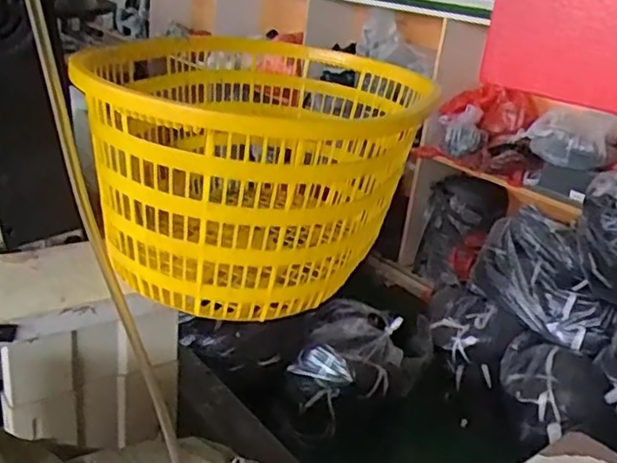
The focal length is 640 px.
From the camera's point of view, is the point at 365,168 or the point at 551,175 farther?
the point at 551,175

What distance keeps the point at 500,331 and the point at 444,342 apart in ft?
0.556

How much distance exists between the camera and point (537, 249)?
189.6 centimetres

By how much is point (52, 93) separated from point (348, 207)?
46.3cm

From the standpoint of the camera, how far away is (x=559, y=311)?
186.4cm

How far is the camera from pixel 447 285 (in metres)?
2.140

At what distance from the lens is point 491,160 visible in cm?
237.8

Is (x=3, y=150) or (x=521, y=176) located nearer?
(x=3, y=150)

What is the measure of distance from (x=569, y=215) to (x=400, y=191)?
75.6cm

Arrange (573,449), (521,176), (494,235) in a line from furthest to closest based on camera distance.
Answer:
(521,176), (494,235), (573,449)

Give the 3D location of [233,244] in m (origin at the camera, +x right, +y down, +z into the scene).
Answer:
(-0.091, 0.015, 0.773)

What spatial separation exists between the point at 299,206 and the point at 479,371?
136.3cm

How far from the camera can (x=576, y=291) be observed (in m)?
1.831

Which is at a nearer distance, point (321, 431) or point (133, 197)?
point (133, 197)

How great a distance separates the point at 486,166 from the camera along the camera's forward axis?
7.800ft

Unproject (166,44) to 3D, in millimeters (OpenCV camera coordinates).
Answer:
(-267, -351, 1198)

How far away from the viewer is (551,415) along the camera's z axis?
1662 mm

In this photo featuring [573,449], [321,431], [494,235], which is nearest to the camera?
[573,449]

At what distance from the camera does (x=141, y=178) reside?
0.766 meters

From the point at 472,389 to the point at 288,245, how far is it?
4.399 feet

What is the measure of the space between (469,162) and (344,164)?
177.3cm

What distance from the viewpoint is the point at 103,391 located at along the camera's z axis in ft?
3.455

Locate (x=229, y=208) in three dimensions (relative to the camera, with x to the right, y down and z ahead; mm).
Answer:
(-93, -27, 751)
